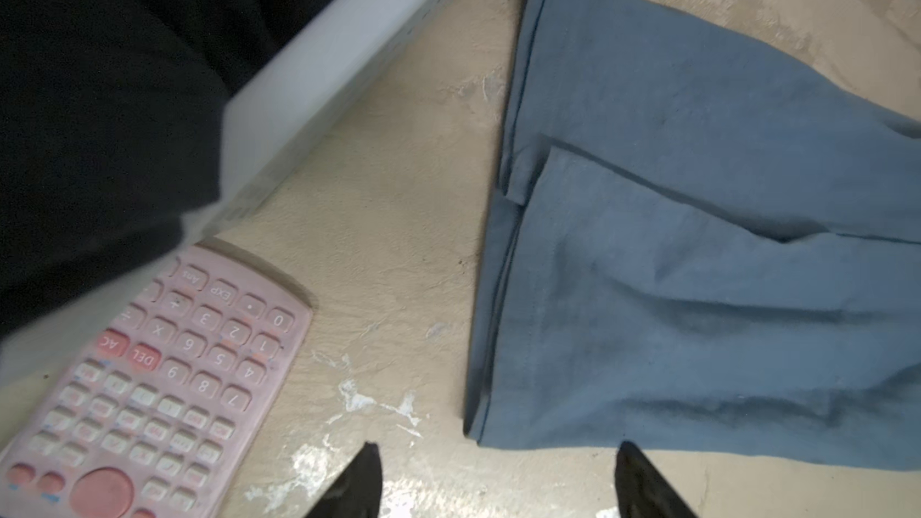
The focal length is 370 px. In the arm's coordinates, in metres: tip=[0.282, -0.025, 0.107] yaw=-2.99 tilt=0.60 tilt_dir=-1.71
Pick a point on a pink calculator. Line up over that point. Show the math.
Pink calculator: at (146, 414)
Going straight down, the gripper lands at: (461, 377)
Error right in the picture ≈ -0.128 m
Error up in the picture ≈ -0.006 m
Picture right, in the arm's axes = (cos(yaw), sin(yaw)) = (cos(-2.99), sin(-2.99)) = (-0.989, -0.151)
Picture up, in the arm's axes = (-sin(yaw), cos(yaw)) = (0.151, -0.989)
Move = error right × picture right + error up × picture up = -0.128 × (-0.989, -0.151) + (-0.006) × (0.151, -0.989) = (0.126, 0.025) m
New position = tip + move = (0.282, -0.025) + (0.126, 0.025) = (0.408, 0.000) m
Length of the move = √(0.126² + 0.025²) = 0.128 m
Lined up before the move (within 0.02 m)? 0.128 ≥ 0.02, so no
